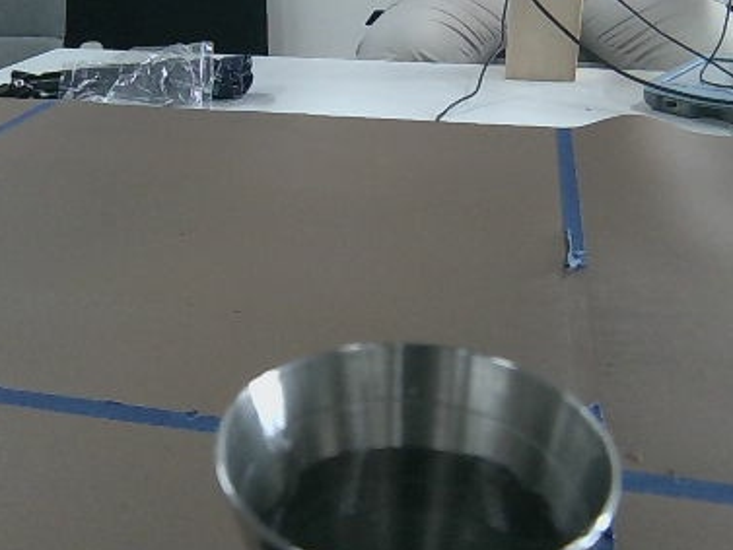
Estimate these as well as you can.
> How far does the spot at <566, 160> lie from the point of view of this shot in cm? Roughly is fine.
59 centimeters
> How far does the spot at <166, 370> lie from the point of view of this shot in cm? Roughly is fine.
35 centimeters
> How far does the spot at <508, 51> lie from the point of view of this shot in cm? Roughly is fine.
122 centimeters
> How far does the spot at <277, 199> lie from the point of view of this shot in cm? Roughly is fine.
52 centimeters
> How far does the spot at <96, 368> lie from the point of view of this shot in cm? Roughly is fine.
35 centimeters
> How far does the spot at <656, 319> lie from the point of view of this shot in cm? Roughly is fine.
39 centimeters
